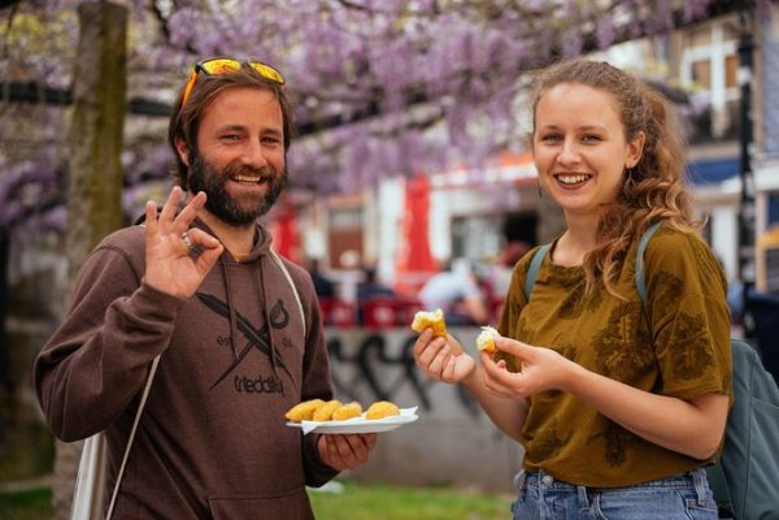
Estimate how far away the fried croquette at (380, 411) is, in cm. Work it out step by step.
Opposite edges: (364, 415), (399, 408)
Real span ≈ 10.0 cm
Apparent span = √((399 − 364)² + (415 − 408)²) = 36 px
Focal length ≈ 990 px
Depth = focal length × real span ÷ apparent span = 990 × 10.0 ÷ 36 = 275.0 cm
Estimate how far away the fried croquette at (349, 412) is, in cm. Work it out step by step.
Opposite edges: (332, 414), (362, 409)
Real span ≈ 8.4 cm
Apparent span = √((362 − 332)² + (414 − 409)²) = 30 px
Depth = focal length × real span ÷ apparent span = 990 × 8.4 ÷ 30 = 277.2 cm
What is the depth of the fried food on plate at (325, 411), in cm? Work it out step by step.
Opposite edges: (333, 399), (318, 421)
Real span ≈ 7.2 cm
Apparent span = √((333 − 318)² + (421 − 399)²) = 27 px
Depth = focal length × real span ÷ apparent span = 990 × 7.2 ÷ 27 = 264.0 cm
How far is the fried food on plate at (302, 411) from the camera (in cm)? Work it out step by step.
Opposite edges: (285, 413), (322, 405)
Real span ≈ 10.3 cm
Apparent span = √((322 − 285)² + (413 − 405)²) = 38 px
Depth = focal length × real span ÷ apparent span = 990 × 10.3 ÷ 38 = 268.3 cm
